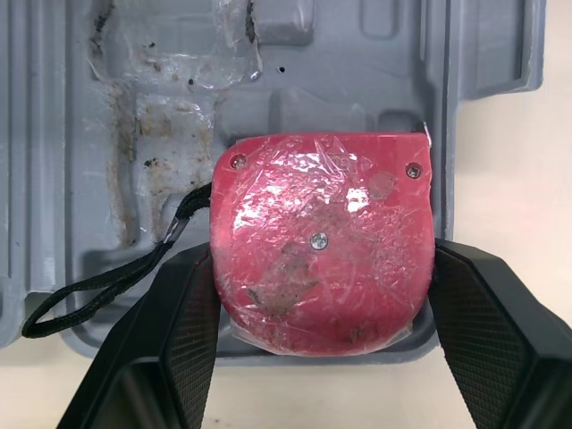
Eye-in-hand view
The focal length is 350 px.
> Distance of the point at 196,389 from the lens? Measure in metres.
0.071 m
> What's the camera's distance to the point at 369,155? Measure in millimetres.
87 mm
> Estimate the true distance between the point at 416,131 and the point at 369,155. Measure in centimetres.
4.5 cm
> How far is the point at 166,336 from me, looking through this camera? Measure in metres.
0.061 m
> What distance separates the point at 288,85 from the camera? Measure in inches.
4.8 in
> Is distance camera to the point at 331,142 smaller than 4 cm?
nope
